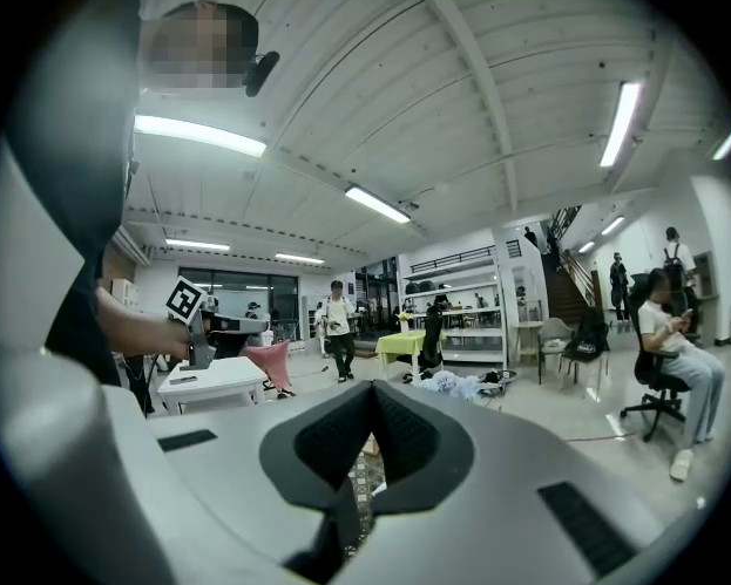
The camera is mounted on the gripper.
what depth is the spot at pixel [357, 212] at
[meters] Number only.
2.923
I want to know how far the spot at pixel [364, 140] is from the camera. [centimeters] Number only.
151.6
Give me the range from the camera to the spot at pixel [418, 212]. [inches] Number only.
118.1
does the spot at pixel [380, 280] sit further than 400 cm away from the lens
Yes.
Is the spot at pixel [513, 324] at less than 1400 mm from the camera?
No.
